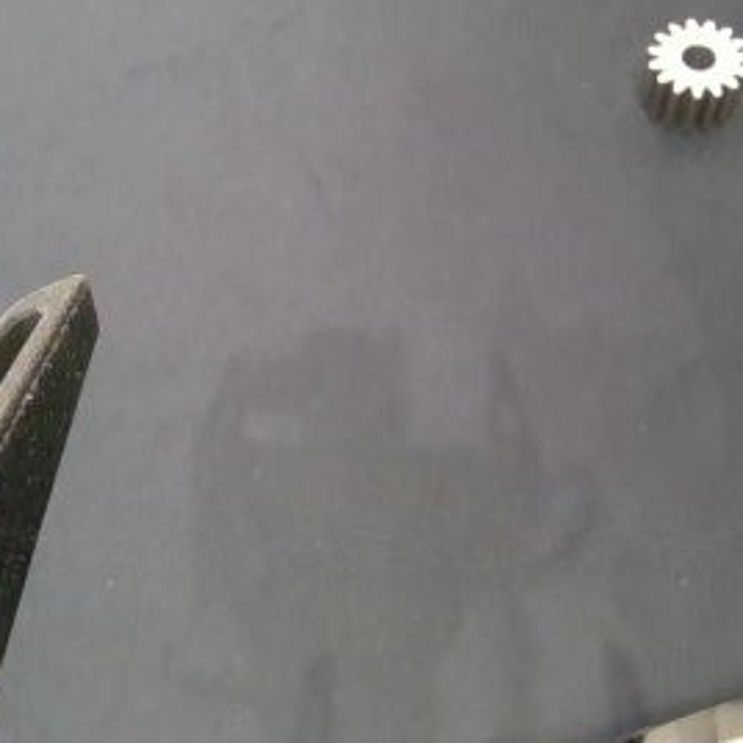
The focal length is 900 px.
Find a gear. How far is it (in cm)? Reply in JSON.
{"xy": [697, 76], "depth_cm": 37.9}
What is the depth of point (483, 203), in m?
0.393
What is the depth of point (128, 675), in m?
0.327
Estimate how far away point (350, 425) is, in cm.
35.7
